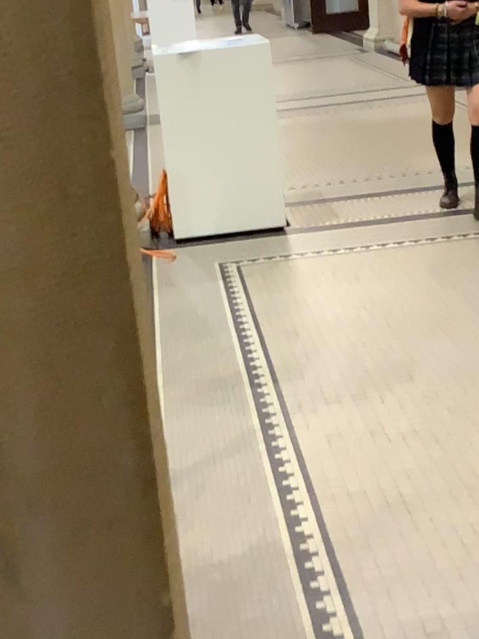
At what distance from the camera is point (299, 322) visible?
4149 millimetres

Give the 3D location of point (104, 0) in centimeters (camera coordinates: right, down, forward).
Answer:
(-10, -24, 77)

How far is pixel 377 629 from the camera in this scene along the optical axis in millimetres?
2317

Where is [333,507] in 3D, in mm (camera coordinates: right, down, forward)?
(248, 495, 2797)

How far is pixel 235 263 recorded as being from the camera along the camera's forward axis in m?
4.94

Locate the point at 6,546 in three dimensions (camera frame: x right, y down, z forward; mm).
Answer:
(-200, 194, 904)

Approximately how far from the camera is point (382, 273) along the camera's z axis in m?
4.60

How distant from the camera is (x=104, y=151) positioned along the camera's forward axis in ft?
2.58

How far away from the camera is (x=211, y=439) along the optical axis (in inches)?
128

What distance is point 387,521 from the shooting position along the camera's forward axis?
8.88ft

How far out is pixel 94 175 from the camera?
0.79 m

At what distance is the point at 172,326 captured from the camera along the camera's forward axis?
419 centimetres
